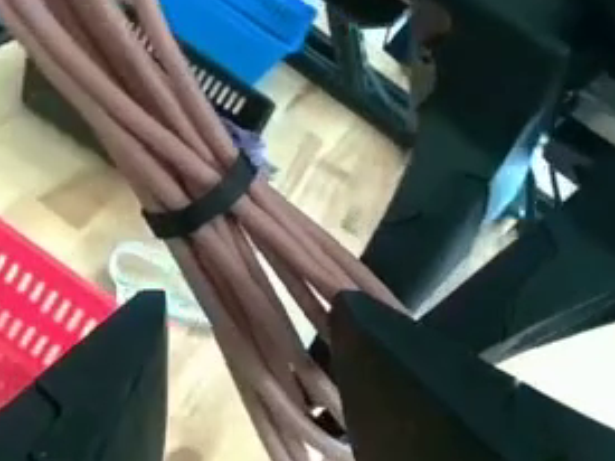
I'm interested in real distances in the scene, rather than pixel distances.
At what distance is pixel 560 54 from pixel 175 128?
62 mm

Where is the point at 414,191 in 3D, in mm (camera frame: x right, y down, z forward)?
(18, -7, 132)

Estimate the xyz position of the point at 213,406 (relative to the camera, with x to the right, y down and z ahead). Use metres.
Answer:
(-0.050, 0.092, 0.381)

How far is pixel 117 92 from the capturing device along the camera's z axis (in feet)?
0.340

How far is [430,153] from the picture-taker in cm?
13.3

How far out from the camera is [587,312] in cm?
13.0

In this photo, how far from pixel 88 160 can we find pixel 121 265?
0.085 m

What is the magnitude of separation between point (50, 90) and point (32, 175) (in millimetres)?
54

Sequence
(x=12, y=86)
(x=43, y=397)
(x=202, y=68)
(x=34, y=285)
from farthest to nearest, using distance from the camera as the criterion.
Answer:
1. (x=202, y=68)
2. (x=12, y=86)
3. (x=34, y=285)
4. (x=43, y=397)

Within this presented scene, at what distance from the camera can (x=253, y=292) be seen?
0.118 meters

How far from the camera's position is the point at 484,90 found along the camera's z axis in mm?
129

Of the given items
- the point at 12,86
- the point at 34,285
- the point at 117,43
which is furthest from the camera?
the point at 12,86

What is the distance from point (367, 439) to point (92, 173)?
1.247 feet

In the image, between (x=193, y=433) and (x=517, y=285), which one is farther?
(x=193, y=433)

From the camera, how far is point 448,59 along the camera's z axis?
13.1 cm

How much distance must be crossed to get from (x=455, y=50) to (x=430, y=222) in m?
0.030

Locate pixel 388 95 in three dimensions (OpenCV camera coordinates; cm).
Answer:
(7.6, -13.4, 73.3)

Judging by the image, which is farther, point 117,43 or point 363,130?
point 363,130

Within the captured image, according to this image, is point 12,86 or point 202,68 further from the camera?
point 202,68

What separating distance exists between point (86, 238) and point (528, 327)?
323mm

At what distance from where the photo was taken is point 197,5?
587 millimetres

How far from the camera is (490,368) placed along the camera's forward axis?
3.25 inches

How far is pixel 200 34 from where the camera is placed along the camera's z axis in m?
0.600
